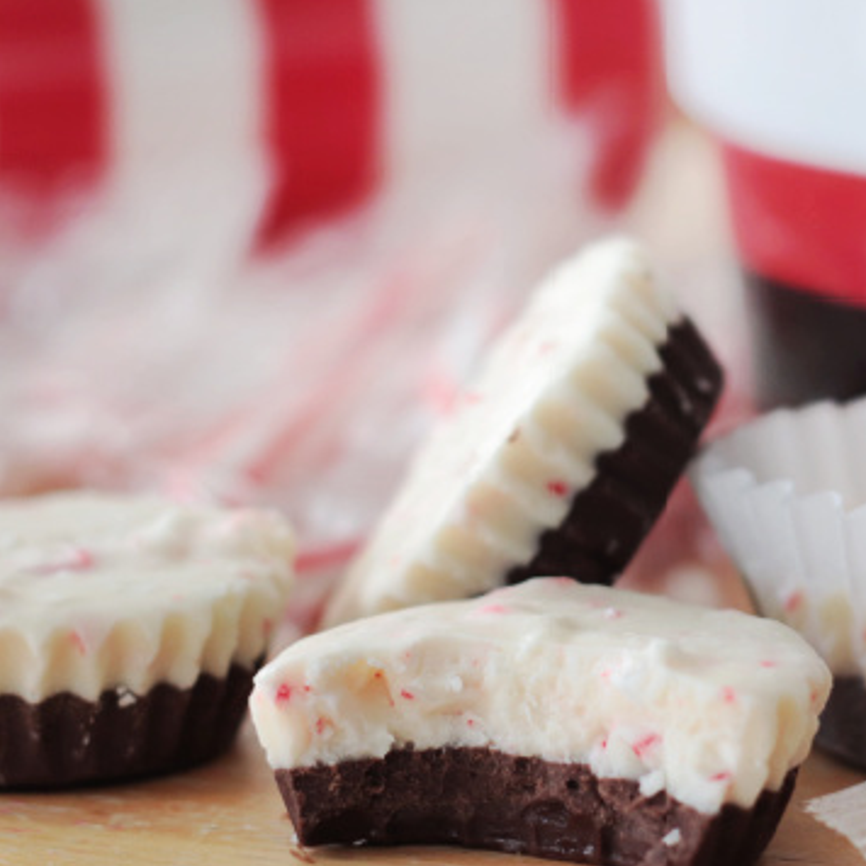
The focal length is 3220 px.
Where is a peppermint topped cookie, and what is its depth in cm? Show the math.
Pixel: (548, 730)
Edges: (256, 726), (811, 735)
Size in pixels = √((811 - 256)² + (735 - 726)²) = 555 px
Real size ≈ 3.7 cm
Depth = focal length · real size / size in pixels = 3220 · 3.7 / 555 = 21.5 cm
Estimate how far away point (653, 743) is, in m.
0.21
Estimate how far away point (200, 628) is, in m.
0.23
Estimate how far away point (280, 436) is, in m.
0.31
